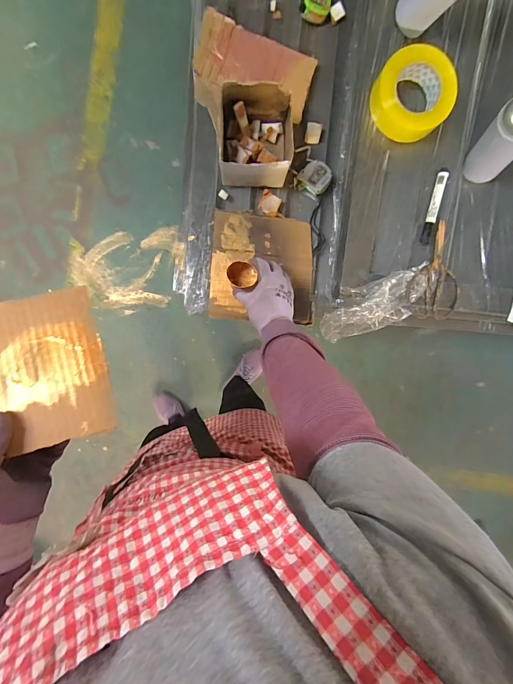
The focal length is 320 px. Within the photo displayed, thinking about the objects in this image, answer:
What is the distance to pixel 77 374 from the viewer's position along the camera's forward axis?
0.33m

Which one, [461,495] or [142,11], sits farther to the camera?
[461,495]

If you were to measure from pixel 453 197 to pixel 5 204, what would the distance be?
4.963 ft

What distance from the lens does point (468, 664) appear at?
144 mm

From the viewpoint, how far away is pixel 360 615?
6.55 inches

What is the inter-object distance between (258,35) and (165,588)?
901mm

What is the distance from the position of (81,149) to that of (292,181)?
1025mm

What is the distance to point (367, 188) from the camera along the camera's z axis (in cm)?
59.1

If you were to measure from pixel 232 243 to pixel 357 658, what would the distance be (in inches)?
25.24

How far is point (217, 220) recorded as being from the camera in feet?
2.20

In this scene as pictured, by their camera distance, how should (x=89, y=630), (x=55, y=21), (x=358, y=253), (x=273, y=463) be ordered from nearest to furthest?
(x=89, y=630), (x=273, y=463), (x=358, y=253), (x=55, y=21)

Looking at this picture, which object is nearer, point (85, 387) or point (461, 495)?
point (85, 387)

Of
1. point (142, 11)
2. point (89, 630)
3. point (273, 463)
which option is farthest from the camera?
point (142, 11)

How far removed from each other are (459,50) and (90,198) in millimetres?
1225

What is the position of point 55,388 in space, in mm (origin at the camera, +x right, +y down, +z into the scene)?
(-204, 47, 327)

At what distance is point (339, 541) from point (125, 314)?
1.25 metres

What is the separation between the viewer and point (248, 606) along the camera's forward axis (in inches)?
7.29

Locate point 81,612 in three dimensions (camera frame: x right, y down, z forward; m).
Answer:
(-0.106, 0.164, 0.196)

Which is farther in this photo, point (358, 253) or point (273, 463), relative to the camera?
point (358, 253)

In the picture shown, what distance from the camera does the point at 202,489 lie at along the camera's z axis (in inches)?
10.10

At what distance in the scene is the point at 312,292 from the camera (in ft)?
2.32

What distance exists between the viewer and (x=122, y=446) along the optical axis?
1326 millimetres

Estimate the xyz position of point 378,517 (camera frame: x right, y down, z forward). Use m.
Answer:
(0.080, 0.115, 0.212)
